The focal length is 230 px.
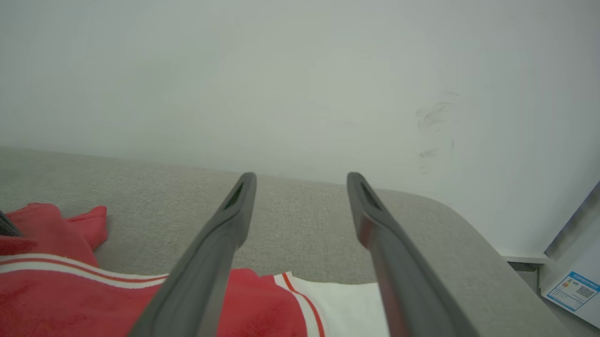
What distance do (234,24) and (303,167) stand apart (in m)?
0.345

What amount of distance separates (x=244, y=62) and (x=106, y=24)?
0.297 metres

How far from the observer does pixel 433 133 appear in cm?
53.8

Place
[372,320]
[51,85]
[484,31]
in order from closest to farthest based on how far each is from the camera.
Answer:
1. [372,320]
2. [484,31]
3. [51,85]

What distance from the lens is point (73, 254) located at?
178 mm

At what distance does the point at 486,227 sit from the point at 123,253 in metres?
0.860

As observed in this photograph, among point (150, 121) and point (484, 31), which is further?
point (150, 121)

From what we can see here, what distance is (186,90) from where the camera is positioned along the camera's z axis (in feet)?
1.664

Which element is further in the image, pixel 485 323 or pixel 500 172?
pixel 500 172

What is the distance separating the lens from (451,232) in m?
0.335

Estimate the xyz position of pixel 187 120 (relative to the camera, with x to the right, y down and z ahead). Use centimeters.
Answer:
(-26.3, -11.0, 53.7)

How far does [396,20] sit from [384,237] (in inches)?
20.00

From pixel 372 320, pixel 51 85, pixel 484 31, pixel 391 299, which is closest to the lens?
pixel 391 299

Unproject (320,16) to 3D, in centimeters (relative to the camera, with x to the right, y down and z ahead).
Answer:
(4.3, -29.3, 44.2)

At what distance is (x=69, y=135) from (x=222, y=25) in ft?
1.625

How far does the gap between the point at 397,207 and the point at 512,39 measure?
0.439 m

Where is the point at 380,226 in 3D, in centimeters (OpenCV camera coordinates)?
(2.8, 2.1, 7.7)

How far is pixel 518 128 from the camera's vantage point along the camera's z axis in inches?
20.88

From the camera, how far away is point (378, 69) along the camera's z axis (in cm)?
48.1

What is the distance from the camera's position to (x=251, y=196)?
98 mm

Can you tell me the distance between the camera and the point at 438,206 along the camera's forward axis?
410 millimetres

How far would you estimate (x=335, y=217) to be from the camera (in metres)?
0.321
